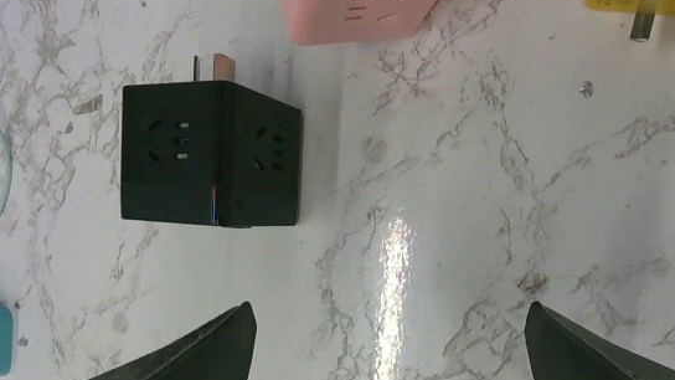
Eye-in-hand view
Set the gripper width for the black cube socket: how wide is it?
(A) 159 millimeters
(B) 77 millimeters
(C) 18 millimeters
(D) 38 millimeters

B

